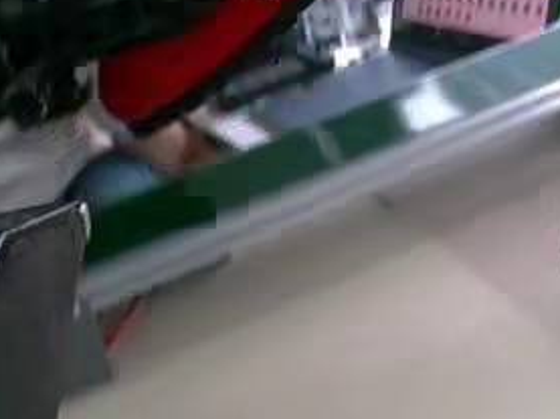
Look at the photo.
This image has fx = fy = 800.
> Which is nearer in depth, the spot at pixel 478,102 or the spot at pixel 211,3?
I'd say the spot at pixel 211,3.
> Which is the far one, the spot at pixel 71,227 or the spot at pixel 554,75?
The spot at pixel 554,75 is the more distant one.
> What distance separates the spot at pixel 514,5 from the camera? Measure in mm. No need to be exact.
I'd estimate 930 millimetres.
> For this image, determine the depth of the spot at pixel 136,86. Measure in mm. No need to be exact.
346 millimetres, roughly.
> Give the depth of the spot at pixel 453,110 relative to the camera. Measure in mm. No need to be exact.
510 millimetres.
